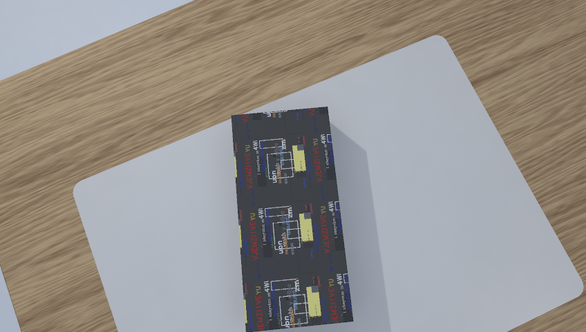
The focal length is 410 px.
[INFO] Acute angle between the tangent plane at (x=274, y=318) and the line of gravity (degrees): 90°
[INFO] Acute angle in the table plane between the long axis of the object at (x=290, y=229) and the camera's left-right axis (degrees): 84°
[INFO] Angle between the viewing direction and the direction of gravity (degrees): 12°
